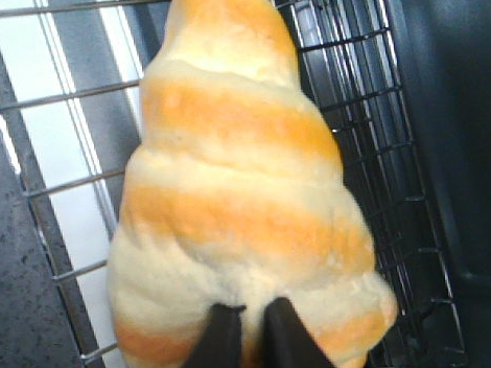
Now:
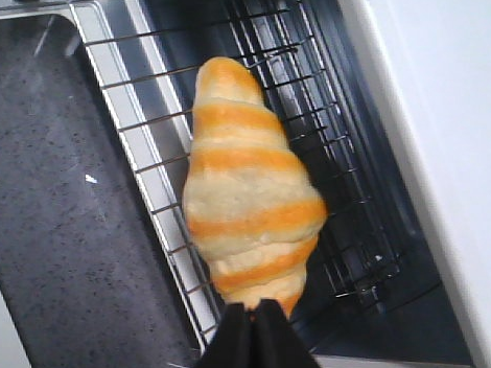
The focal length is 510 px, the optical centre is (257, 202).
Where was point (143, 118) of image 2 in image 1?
[71, 85]
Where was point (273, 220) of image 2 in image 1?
hidden
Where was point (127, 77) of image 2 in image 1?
[45, 2]
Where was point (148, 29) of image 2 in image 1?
out of view
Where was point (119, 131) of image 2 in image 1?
[19, 103]
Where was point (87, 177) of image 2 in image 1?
out of view
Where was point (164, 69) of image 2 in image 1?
out of view
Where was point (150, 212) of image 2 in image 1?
[54, 273]
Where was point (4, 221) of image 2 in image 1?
out of view
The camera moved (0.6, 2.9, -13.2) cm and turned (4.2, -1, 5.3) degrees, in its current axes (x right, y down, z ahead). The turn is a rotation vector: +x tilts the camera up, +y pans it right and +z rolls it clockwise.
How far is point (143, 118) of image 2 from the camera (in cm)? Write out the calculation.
Same point in image 1: (71, 85)
Lens distortion: small
With the camera's turn undone = (71, 85) rotated by (-4.2, 1, -5.3) degrees = (75, 141)
Parallax in x = 75 - 143 = -68 px
Pixels from centre = 75 - 257 = -182 px
Depth = (focal length · move right - pixels from centre · move ahead) / parallax = (510 · 0.6 - (-182) · (-13.2)) / (-68) = (306 - 2402.4) / (-68) = -2096.4 / (-68) = 30.8 cm
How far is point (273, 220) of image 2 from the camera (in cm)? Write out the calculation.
Same point in image 1: hidden, so can't triangulate
Estimated depth ≈ 25.1 cm
